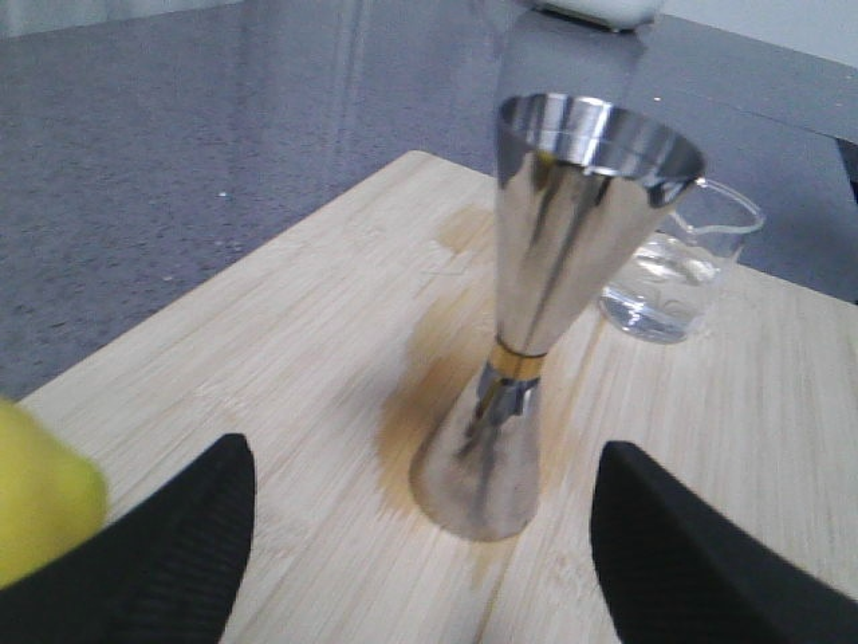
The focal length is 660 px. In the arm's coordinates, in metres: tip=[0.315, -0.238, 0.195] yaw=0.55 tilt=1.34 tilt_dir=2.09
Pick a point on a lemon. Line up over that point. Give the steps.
Lemon: pixel (51, 489)
Spot straight below the gripper: below the picture
Error right in the picture ~ -0.065 m
Error up in the picture ~ 0.003 m
Picture right, in the arm's axes = (cos(yaw), sin(yaw)) = (cos(0.55), sin(0.55)) = (0.853, 0.523)
Picture up, in the arm's axes = (-sin(yaw), cos(yaw)) = (-0.523, 0.853)
Move = error right * picture right + error up * picture up = -0.065 * (0.853, 0.523) + 0.003 * (-0.523, 0.853) = (-0.057, -0.031) m
Target = tip + move = (0.315, -0.238) + (-0.057, -0.031) = (0.258, -0.269) m
Length of the move = sqrt((-0.057)**2 + (-0.031)**2) = 0.065 m
Already lined up (within 0.02 m)? 0.065 >= 0.02, so no
